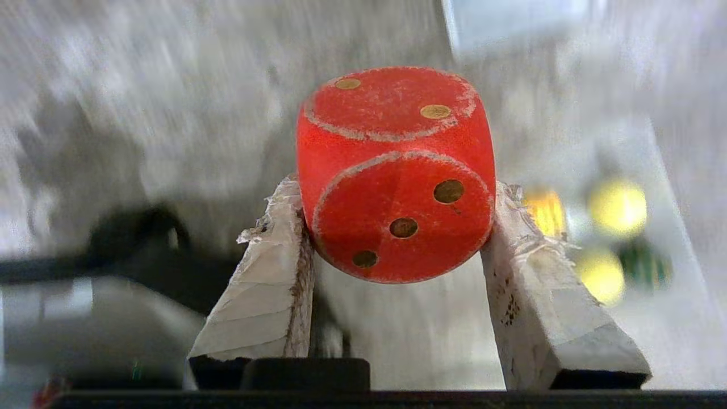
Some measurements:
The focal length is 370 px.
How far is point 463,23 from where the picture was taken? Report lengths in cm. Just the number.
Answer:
43.8
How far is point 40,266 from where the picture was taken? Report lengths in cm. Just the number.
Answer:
32.5
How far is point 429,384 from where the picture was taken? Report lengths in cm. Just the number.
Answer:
63.4
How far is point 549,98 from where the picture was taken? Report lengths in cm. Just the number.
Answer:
46.6
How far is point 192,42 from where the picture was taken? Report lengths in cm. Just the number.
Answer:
46.2
